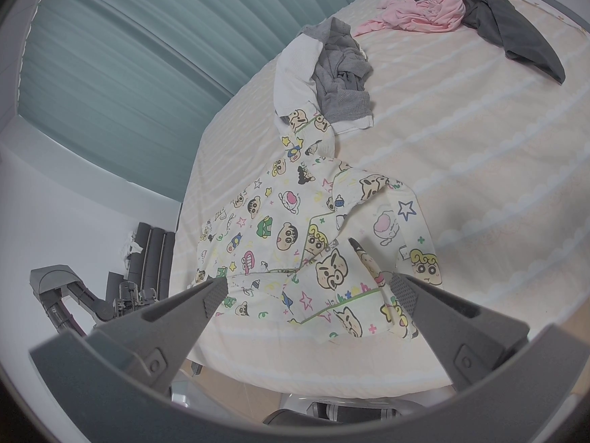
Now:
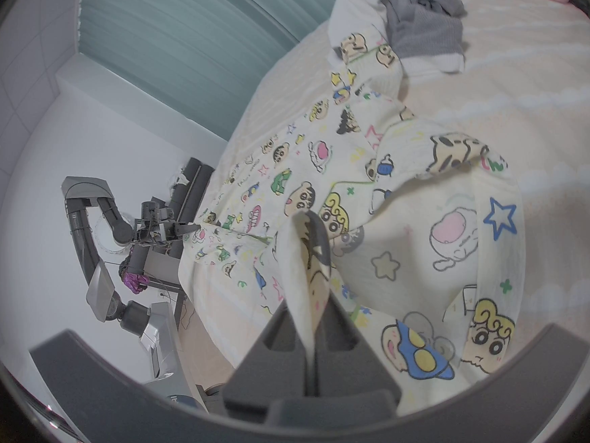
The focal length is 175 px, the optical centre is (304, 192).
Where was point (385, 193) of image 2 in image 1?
[343, 216]
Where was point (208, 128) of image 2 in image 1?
[152, 189]
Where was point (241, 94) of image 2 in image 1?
[181, 150]
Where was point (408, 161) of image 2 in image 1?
[351, 196]
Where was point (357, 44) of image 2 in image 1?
[300, 117]
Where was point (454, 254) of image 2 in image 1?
[389, 235]
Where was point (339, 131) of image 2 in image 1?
[300, 182]
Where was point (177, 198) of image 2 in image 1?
[135, 269]
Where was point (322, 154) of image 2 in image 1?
[292, 200]
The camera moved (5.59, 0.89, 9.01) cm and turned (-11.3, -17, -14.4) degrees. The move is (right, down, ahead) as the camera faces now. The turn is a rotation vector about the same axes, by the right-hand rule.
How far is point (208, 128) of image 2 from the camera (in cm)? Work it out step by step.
Match in image 1: (152, 189)
Lens distortion: too large to triangulate
Depth ≈ 205.2 cm
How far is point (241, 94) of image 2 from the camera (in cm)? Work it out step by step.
Match in image 1: (181, 150)
Lens distortion: too large to triangulate
Depth ≈ 161.1 cm
